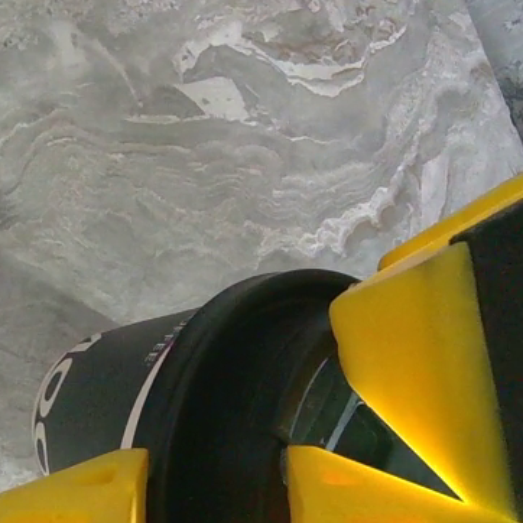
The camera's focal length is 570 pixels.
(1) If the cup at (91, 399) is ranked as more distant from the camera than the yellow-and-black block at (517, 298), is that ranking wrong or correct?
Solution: correct
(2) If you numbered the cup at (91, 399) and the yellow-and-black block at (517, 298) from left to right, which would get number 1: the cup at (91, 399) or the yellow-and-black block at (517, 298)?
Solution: the cup
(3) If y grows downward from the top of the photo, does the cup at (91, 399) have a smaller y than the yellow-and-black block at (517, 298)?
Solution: no
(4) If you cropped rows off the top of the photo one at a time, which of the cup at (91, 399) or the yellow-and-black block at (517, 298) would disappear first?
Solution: the yellow-and-black block
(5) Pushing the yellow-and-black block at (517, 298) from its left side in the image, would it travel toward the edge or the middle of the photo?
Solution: the edge
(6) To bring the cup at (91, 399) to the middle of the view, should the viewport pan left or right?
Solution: left
